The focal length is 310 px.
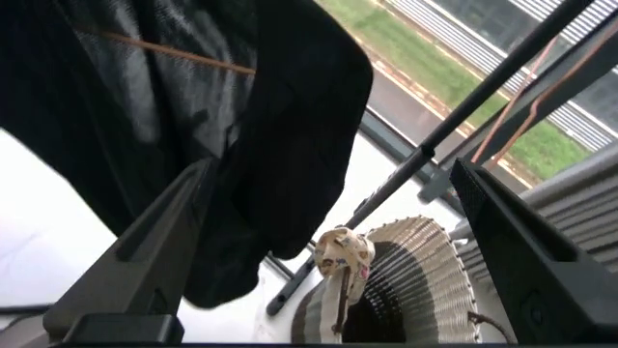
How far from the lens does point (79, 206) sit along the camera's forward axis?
1.017 metres

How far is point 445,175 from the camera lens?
4.444 feet

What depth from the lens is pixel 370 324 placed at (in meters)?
1.035

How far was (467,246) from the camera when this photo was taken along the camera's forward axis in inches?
50.34

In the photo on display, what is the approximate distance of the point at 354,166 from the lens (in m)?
1.408

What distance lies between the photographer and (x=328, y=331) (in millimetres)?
714

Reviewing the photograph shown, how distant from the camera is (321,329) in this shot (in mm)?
752
